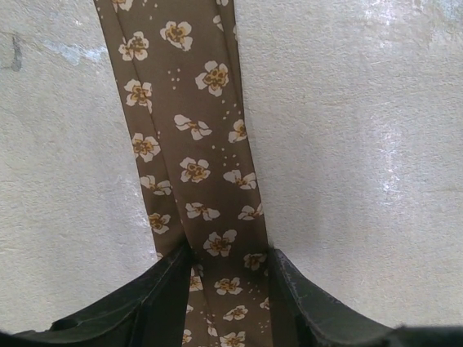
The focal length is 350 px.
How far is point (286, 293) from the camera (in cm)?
9.3
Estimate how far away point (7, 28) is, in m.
0.119
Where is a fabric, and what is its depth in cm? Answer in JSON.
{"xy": [171, 35], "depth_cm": 11.5}
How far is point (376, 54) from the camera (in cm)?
12.4
